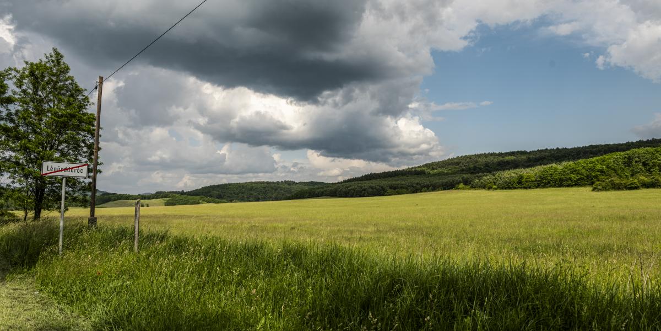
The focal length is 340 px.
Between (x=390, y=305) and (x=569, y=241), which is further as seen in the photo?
(x=569, y=241)

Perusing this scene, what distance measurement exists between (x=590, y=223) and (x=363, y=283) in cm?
2047

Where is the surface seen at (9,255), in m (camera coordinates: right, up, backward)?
(-9.29, -2.59, -9.84)

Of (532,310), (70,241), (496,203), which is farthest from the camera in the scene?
(496,203)

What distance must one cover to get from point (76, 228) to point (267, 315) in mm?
11213

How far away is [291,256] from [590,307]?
5433 millimetres

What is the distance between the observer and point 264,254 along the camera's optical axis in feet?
25.3

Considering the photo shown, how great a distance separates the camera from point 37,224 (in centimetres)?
1259

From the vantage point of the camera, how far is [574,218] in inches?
912

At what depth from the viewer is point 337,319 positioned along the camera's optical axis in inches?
172

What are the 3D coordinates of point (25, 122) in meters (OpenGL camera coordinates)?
(-22.99, 3.25, -25.64)

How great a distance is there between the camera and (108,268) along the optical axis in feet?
24.5

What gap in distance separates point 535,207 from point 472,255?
36.4 m

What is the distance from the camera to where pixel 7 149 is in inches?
972

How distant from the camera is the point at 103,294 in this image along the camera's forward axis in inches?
242

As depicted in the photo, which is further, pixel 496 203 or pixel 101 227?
pixel 496 203

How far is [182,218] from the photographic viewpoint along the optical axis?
39188mm

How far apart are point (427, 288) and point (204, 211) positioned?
187 ft

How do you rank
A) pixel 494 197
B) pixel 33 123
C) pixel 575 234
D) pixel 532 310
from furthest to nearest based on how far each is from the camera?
pixel 494 197 → pixel 33 123 → pixel 575 234 → pixel 532 310

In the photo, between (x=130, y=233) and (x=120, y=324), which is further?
(x=130, y=233)

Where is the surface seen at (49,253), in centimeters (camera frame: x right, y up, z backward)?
(-802, -251, -972)

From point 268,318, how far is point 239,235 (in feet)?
32.8

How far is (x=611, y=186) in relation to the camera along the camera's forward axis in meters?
67.3
